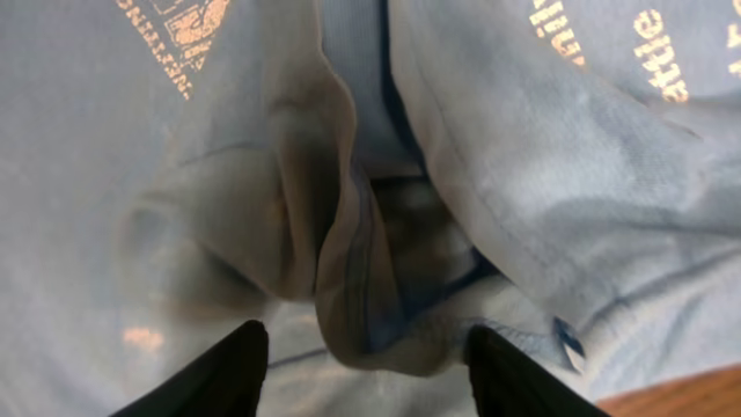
For the arm to point straight at the grey cloth seen at (233, 200), its up/down shift in the gripper's own frame is 2.8 centimeters up.
The side of the gripper that the grey cloth seen at (233, 200) is on is the left.
Along the camera's viewing axis, the grey cloth seen at (233, 200) is 10.5 centimeters out.
